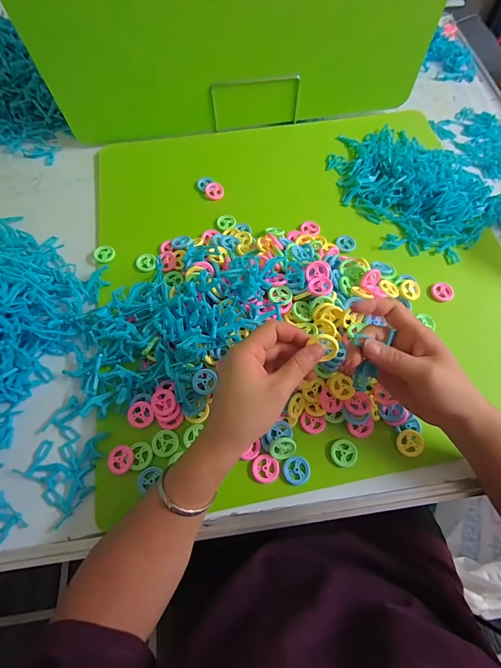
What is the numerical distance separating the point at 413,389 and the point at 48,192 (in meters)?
0.59

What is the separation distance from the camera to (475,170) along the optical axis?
0.53 m

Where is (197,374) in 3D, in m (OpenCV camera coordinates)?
(-0.062, 0.048, 0.378)

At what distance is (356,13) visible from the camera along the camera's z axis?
548 millimetres

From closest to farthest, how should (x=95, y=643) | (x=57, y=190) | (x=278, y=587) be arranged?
1. (x=95, y=643)
2. (x=278, y=587)
3. (x=57, y=190)

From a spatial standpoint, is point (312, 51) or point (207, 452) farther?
point (312, 51)

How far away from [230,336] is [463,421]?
0.828 ft

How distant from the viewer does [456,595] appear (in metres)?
0.38

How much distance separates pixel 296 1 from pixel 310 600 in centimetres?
89.2

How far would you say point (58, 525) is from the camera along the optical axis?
1.110 ft

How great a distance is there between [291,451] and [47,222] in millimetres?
489

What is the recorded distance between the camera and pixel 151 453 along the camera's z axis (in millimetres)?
361

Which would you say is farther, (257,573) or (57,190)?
(57,190)

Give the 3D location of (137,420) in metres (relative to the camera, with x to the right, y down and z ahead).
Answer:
(-0.130, 0.101, 0.373)

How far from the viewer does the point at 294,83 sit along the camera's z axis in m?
0.52

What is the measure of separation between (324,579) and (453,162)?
0.63 metres

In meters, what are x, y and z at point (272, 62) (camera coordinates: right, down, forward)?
(0.046, -0.541, 0.642)

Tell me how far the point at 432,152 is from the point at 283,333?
46.8 centimetres

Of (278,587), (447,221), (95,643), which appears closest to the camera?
(95,643)

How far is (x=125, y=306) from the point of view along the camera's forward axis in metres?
0.41

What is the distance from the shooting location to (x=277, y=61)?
0.64 metres

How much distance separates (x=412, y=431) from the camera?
0.36 meters

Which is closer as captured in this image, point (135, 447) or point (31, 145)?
point (135, 447)
